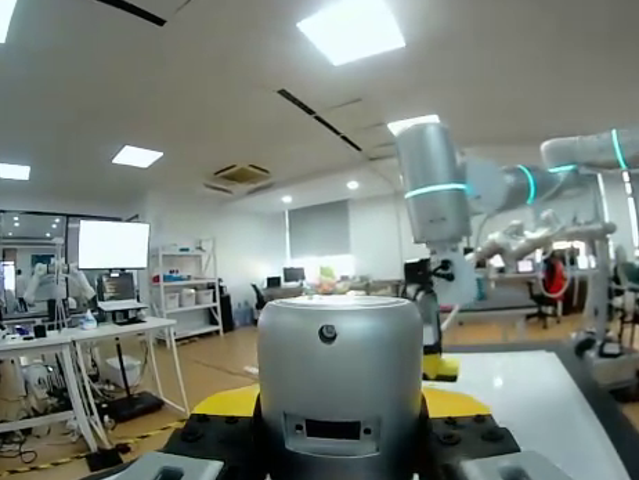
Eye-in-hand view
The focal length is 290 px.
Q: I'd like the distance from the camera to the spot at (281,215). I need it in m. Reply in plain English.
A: It's 6.32 m away.
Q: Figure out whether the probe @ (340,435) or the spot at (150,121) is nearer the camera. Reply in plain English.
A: It's the probe @ (340,435).
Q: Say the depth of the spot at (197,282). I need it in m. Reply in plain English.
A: Looks like 4.53 m.
